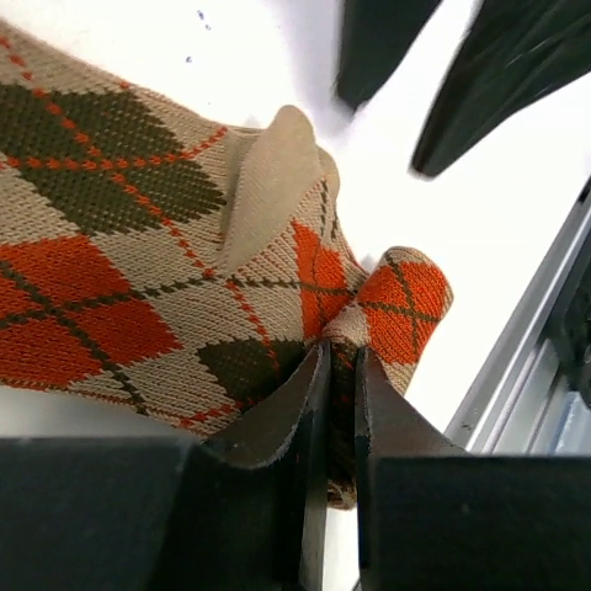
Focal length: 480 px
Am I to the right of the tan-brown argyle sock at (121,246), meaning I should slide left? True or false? true
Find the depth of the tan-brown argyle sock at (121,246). 0.114 meters
